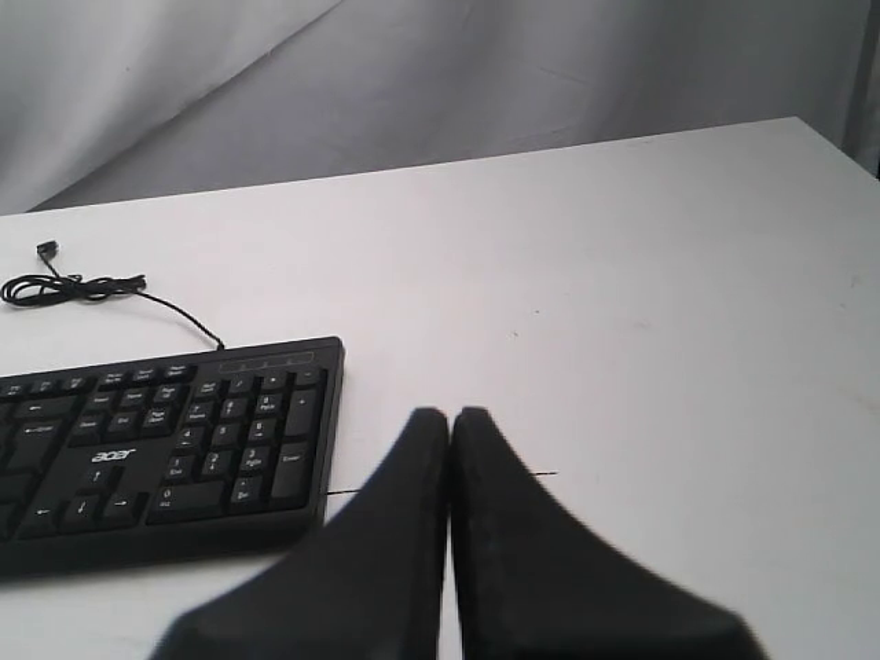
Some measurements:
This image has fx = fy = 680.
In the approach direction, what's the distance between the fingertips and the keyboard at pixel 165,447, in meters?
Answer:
~0.209 meters
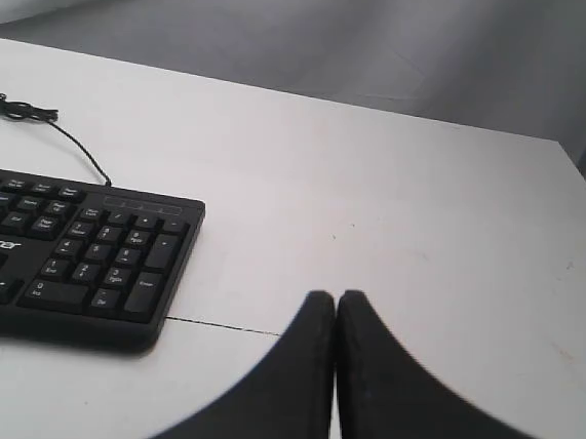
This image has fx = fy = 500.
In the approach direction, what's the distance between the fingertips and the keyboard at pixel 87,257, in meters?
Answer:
~0.199 meters
